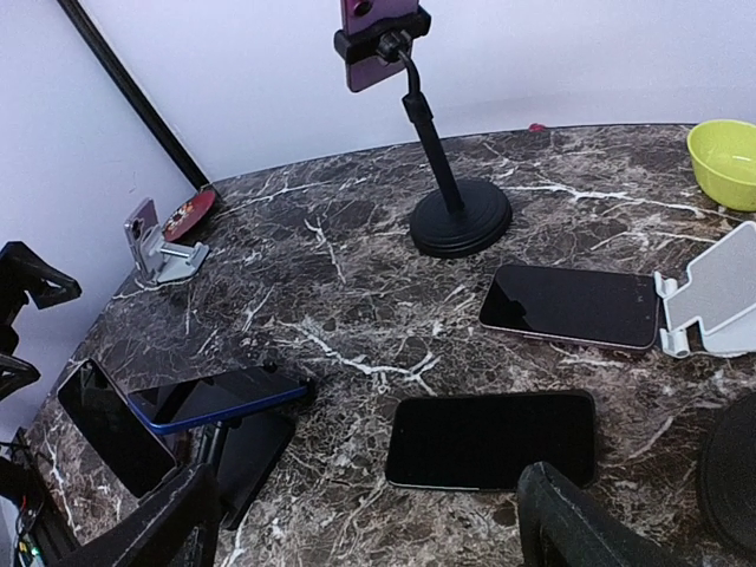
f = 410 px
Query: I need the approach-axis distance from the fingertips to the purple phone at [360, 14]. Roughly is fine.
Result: Approximately 26 centimeters.
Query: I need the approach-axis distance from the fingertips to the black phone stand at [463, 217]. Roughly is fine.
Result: Approximately 33 centimeters.
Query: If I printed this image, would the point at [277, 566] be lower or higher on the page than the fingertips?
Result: Lower.
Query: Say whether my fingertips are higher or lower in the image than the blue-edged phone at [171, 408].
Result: Lower.
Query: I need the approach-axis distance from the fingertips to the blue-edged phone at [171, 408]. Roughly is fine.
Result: Approximately 14 centimeters.
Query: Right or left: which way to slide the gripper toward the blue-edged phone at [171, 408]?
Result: Left.
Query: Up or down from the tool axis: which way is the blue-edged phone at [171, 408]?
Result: Down.
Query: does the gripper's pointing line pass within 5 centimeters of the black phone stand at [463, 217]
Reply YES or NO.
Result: NO
